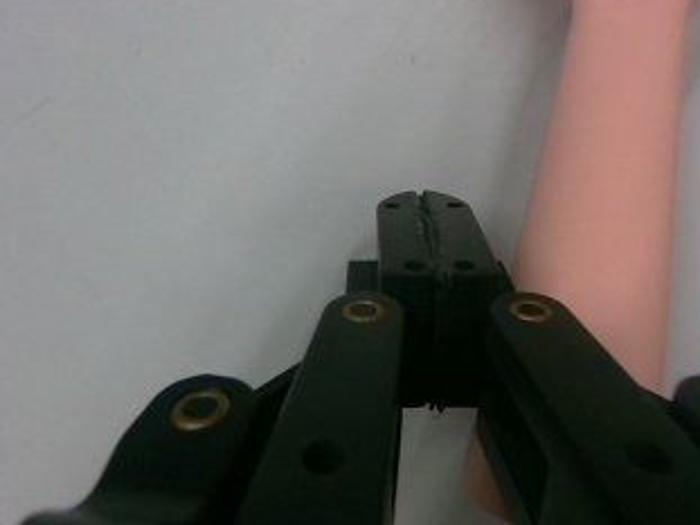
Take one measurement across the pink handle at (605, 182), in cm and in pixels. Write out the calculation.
True size ≈ 2.4 cm
Endpoints: (536, 177), (671, 187)
Apparent size = √((671 − 536)² + (187 − 177)²) = 135 px
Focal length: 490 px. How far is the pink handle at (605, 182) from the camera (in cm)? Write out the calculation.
Distance from the camera = focal length × true size / apparent size = 490 × 2.4 / 135 = 8.7 cm
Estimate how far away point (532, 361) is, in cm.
6.5
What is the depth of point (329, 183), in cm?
11.8
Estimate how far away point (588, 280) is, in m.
0.086
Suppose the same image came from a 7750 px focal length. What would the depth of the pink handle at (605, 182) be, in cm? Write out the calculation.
Distance from the camera = focal length × true size / apparent size = 7750 × 2.4 / 135 = 137.8 cm
